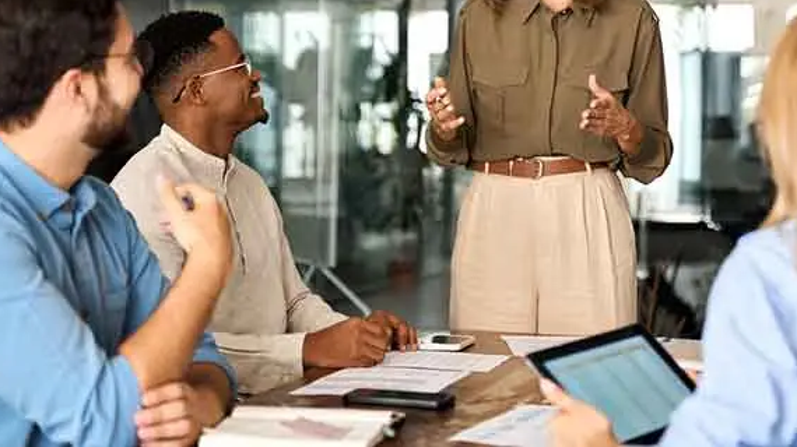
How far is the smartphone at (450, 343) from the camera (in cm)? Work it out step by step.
Edge pixels: (418, 339), (474, 342)
Physical size across the view ≈ 10.6 cm
Apparent size = √((474 − 418)² + (342 − 339)²) = 56 px
Focal length ≈ 1480 px
Depth = focal length × physical size ÷ apparent size = 1480 × 10.6 ÷ 56 = 280.1 cm
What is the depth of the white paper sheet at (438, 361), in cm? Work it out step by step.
Edge pixels: (384, 357), (501, 364)
Physical size across the view ≈ 20.5 cm
Apparent size = √((501 − 384)² + (364 − 357)²) = 117 px
Depth = focal length × physical size ÷ apparent size = 1480 × 20.5 ÷ 117 = 259.3 cm
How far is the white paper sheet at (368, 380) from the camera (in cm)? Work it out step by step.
Edge pixels: (310, 382), (465, 377)
Physical size across the view ≈ 25.1 cm
Apparent size = √((465 − 310)² + (382 − 377)²) = 155 px
Depth = focal length × physical size ÷ apparent size = 1480 × 25.1 ÷ 155 = 239.7 cm
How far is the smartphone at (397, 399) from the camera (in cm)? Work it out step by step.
Edge pixels: (342, 397), (454, 401)
Physical size across the view ≈ 16.7 cm
Apparent size = √((454 − 342)² + (401 − 397)²) = 112 px
Depth = focal length × physical size ÷ apparent size = 1480 × 16.7 ÷ 112 = 220.7 cm
